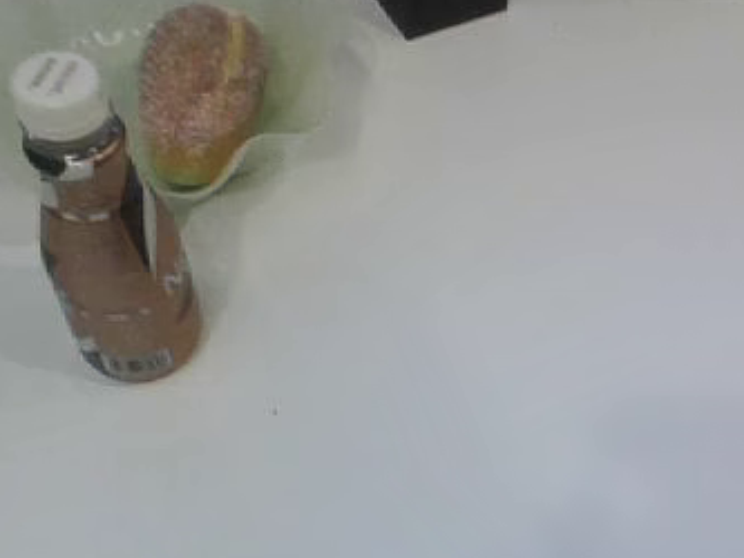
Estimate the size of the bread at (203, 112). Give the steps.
Real size ≈ 9.3 cm
Opposite edges: (203, 5), (203, 184)
Size in the image = 184 − 5 = 179 px
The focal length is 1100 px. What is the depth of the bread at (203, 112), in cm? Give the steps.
Depth = focal length × real size ÷ size in the image = 1100 × 9.3 ÷ 179 = 57.2 cm
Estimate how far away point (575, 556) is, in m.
0.489
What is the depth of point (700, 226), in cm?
60.1
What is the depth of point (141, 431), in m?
0.507
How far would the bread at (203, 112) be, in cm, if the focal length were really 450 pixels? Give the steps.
Depth = focal length × real size ÷ size in the image = 450 × 9.3 ÷ 179 = 23.4 cm
